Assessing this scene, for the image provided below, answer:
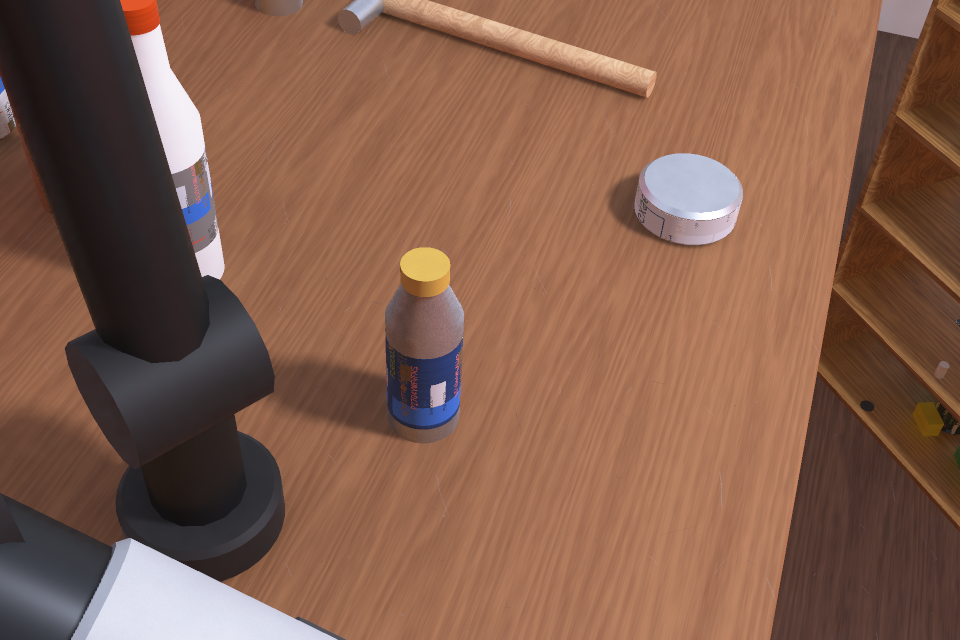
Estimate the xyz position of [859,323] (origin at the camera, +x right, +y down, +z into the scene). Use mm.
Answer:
(728, 7, 2122)

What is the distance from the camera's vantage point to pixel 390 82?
3.418 ft

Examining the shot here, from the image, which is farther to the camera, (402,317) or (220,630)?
(402,317)

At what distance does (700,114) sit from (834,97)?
0.457 feet

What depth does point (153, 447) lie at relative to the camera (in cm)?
56.4

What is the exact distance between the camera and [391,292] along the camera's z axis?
845mm

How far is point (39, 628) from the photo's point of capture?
0.945ft

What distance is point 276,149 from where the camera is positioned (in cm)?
96.3

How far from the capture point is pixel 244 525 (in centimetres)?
65.3

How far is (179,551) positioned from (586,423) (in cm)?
28.4

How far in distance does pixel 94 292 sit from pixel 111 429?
8.7 centimetres

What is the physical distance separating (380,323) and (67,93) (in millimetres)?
379

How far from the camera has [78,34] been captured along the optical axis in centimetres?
46.0

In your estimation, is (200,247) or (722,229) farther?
(722,229)

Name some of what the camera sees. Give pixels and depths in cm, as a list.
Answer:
- can [688, 199]: 88.5 cm

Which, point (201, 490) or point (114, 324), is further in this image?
point (201, 490)

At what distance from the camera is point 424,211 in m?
0.914

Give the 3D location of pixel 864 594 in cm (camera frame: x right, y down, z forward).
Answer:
(61.4, 43.8, 176.5)
